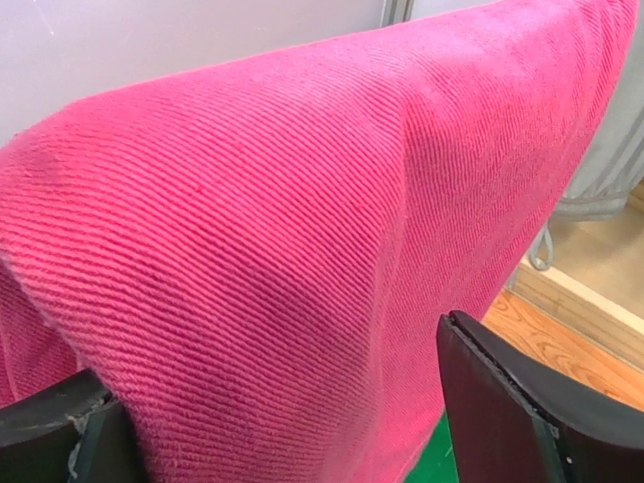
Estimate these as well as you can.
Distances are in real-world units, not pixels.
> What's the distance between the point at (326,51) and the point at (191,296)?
~7.1 centimeters
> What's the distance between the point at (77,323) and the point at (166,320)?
~1.3 centimeters
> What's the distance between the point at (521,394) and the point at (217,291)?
~5.0 centimeters
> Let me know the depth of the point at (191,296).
Roughly 9.1 centimeters from the viewpoint.
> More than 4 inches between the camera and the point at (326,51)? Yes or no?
Yes.
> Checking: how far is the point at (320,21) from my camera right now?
It's about 79.2 centimeters away.
